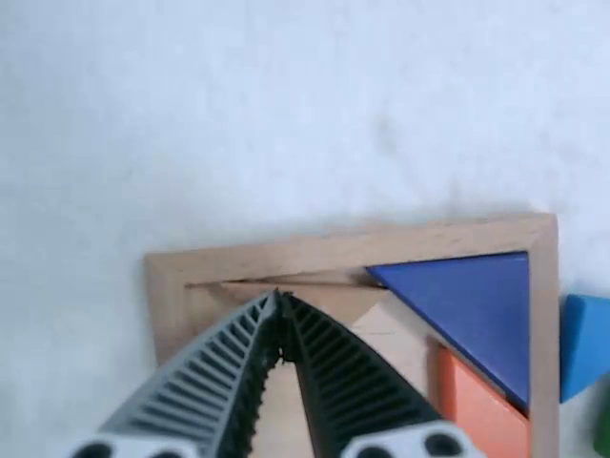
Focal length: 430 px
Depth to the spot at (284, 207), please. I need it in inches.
5.0
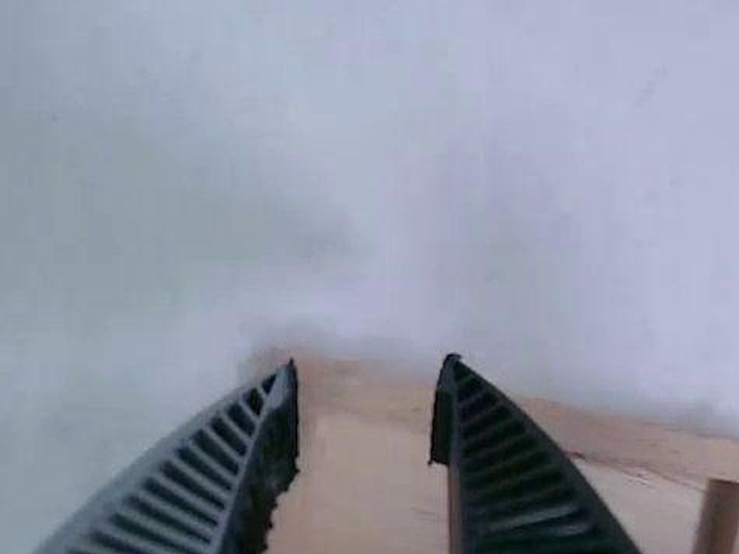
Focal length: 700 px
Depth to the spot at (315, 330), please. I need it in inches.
6.2
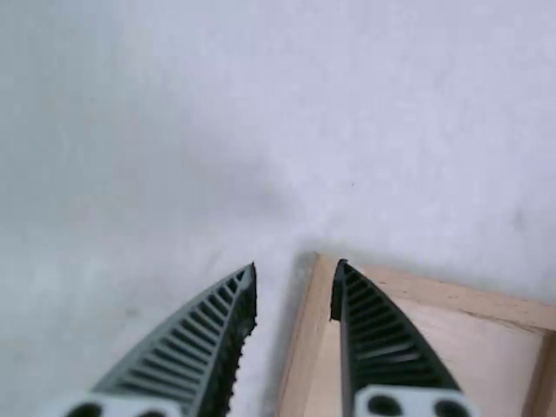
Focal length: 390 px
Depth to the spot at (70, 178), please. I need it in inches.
5.7
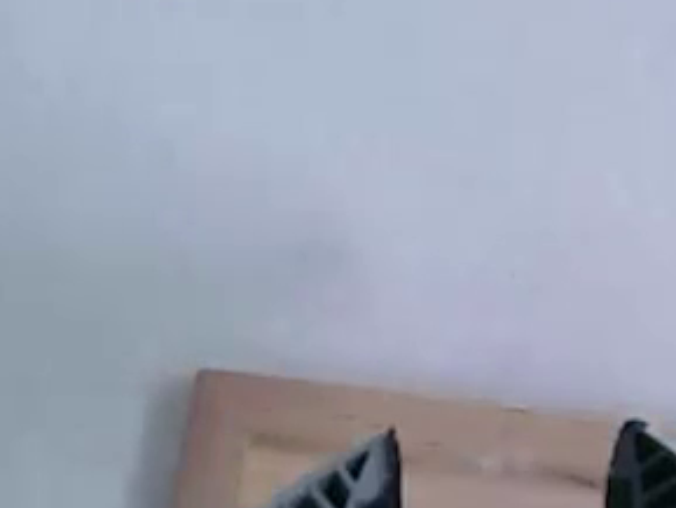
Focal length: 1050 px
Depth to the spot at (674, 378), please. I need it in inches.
7.4
